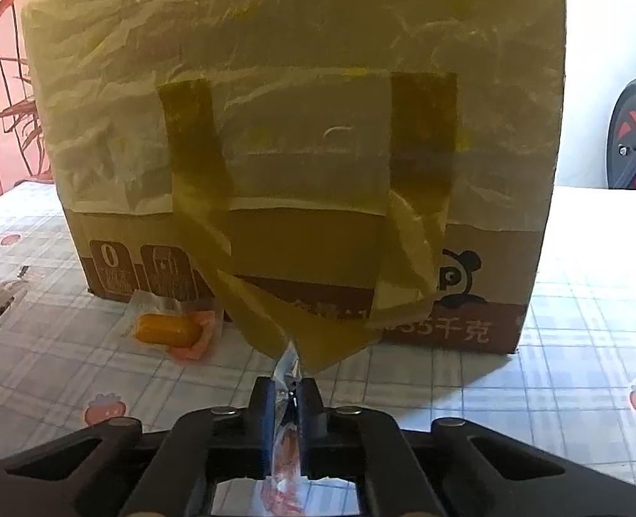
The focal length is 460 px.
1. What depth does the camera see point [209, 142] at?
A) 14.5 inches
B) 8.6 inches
B
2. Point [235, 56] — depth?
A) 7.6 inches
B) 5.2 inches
A
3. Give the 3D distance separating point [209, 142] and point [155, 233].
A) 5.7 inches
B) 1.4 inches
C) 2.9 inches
C
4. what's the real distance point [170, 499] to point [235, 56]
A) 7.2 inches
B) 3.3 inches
A
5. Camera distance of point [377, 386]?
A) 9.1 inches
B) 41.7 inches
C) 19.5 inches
A
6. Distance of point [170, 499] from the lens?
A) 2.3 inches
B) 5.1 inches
A
